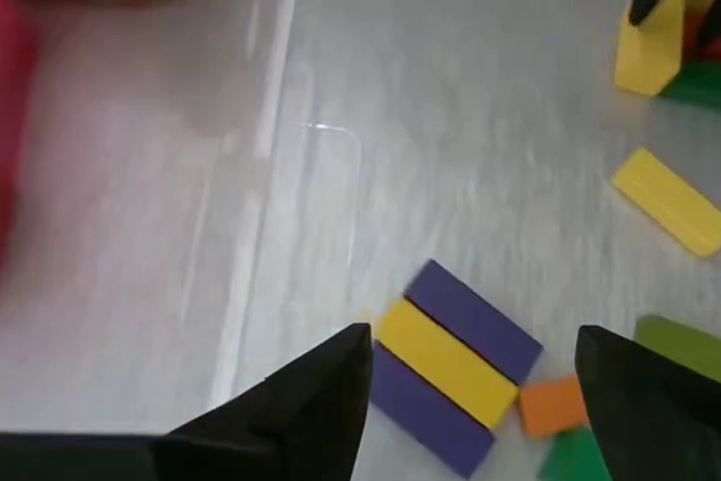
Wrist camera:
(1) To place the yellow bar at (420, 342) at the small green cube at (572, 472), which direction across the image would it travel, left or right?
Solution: right
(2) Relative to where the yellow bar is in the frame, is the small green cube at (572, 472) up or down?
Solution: down
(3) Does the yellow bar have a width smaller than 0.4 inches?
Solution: no
